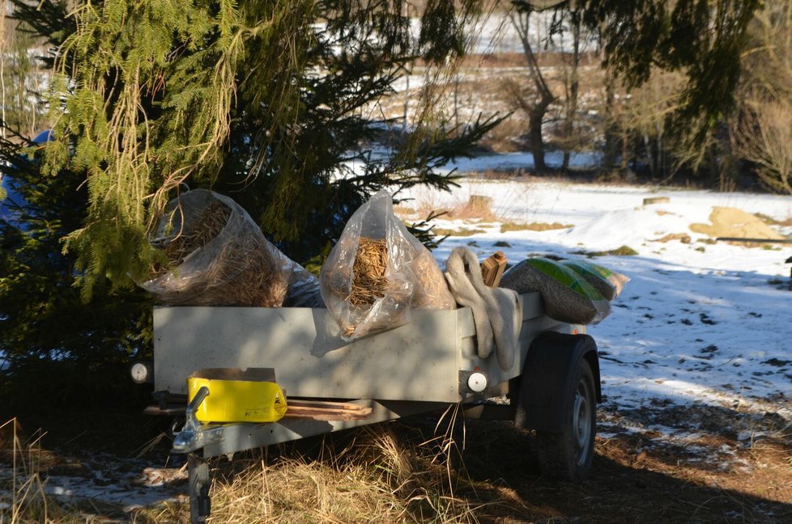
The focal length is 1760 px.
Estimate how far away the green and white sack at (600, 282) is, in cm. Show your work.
Opposite edges: (562, 262), (617, 297)
Real size ≈ 37.8 cm
Size in the image = √((617 − 562)² + (297 − 262)²) = 65 px
Depth = focal length × real size / size in the image = 1760 × 37.8 / 65 = 1023.5 cm
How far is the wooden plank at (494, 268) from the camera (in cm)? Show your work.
Opposite edges: (502, 251), (486, 285)
Real size ≈ 18.3 cm
Size in the image = √((502 − 486)² + (285 − 251)²) = 38 px
Depth = focal length × real size / size in the image = 1760 × 18.3 / 38 = 847.6 cm
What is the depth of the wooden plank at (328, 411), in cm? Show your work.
Opposite edges: (286, 409), (371, 413)
Real size ≈ 34.6 cm
Size in the image = √((371 − 286)² + (413 − 409)²) = 85 px
Depth = focal length × real size / size in the image = 1760 × 34.6 / 85 = 716.4 cm
